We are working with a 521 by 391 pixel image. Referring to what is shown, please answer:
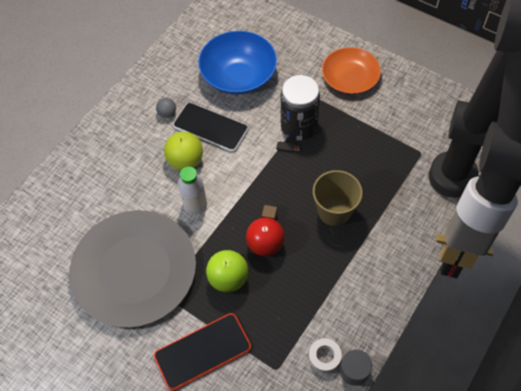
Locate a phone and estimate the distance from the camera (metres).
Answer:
[202, 351], 1.195 metres

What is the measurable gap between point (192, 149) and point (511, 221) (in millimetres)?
1122

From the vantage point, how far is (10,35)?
7.944 feet

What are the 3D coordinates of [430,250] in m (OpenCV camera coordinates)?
(0.322, 0.104, 1.287)

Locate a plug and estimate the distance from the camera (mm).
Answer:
(287,147), 1399 mm

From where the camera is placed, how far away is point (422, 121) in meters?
1.431

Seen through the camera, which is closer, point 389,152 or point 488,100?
point 488,100

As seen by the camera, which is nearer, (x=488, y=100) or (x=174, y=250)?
(x=488, y=100)

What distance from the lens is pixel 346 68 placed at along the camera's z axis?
59.10 inches

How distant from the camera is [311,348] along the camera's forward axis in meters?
1.182

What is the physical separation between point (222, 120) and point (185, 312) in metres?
0.425

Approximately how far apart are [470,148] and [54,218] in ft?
2.635

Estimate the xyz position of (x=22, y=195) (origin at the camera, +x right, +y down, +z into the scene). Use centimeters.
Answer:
(-48.0, -0.1, 136.9)

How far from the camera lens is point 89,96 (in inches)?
89.74

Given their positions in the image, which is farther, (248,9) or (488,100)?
(248,9)

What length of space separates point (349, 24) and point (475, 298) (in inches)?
41.90

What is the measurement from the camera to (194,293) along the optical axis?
49.47 inches

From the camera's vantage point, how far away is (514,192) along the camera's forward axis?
0.930m

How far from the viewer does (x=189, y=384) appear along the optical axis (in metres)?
1.176
